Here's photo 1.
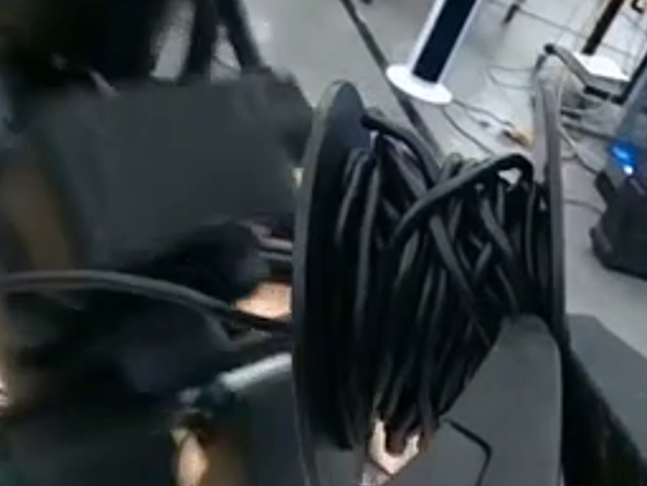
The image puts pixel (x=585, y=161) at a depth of 3.5 m.
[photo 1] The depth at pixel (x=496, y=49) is 4.2 m.
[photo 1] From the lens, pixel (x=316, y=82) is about 3.0 m away.
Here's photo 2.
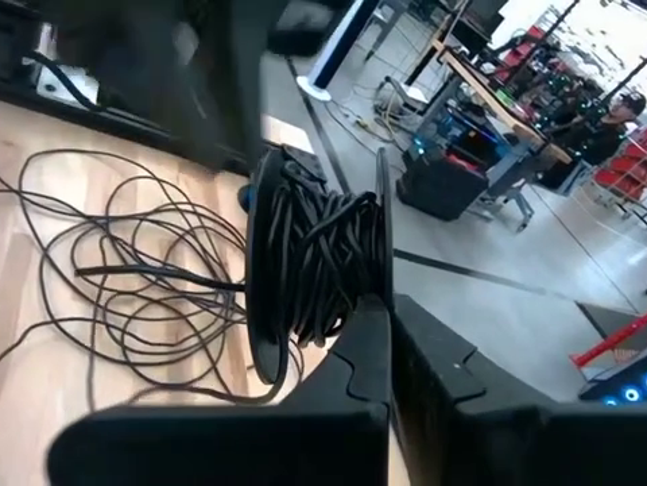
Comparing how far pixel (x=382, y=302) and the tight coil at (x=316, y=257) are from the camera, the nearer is pixel (x=382, y=302).
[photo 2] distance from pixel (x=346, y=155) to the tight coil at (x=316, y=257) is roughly 2.8 m
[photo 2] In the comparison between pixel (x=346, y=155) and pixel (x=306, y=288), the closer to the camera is pixel (x=306, y=288).
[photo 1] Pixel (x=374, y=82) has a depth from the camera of 3.3 m.
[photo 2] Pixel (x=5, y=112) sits 0.4 m from the camera.
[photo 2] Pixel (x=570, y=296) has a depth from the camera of 3.3 m.
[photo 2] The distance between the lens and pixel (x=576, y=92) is 3.1 m.
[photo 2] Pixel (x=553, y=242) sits 4.0 m from the camera.
